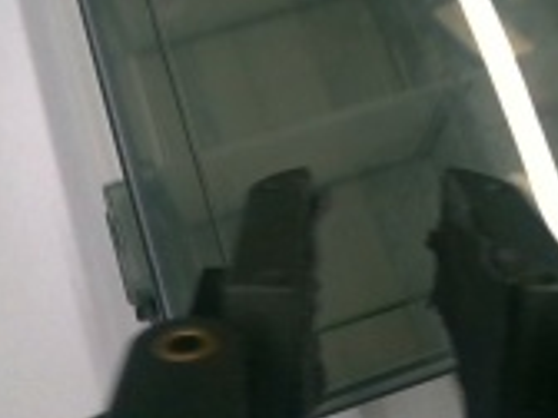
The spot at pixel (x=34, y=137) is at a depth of 18.0 cm.
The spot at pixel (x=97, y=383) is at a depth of 16.5 cm.
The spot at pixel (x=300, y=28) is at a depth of 18.6 cm.
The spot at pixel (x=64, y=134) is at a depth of 18.0 cm.
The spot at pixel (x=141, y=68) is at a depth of 18.3 cm.
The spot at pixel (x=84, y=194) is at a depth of 17.6 cm.
